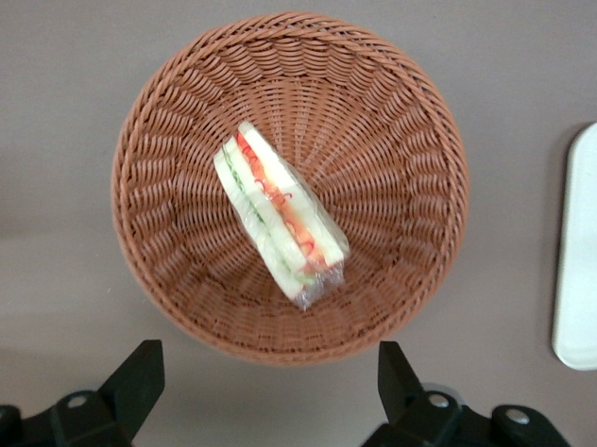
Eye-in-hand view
(1) Which would the camera see as farther away: the spot at pixel <144, 167> or the spot at pixel <283, 264>?
Solution: The spot at pixel <144, 167>.
(2) between the round reddish-brown woven basket at <167, 111> and the spot at pixel <249, 310> which is further from camera
Solution: The spot at pixel <249, 310>.
(3) Need the farther of the spot at pixel <519, 395> and the spot at pixel <400, 289> from the camera.
Solution: The spot at pixel <519, 395>.
(4) So how far away from us is the spot at pixel <400, 130> in this picture?
Solution: 31.8 centimeters.
(5) What is the distance between the spot at pixel <283, 264> and the round reddish-brown woven basket at <167, 111>, measured point to point?
Solution: 15.9 centimeters.
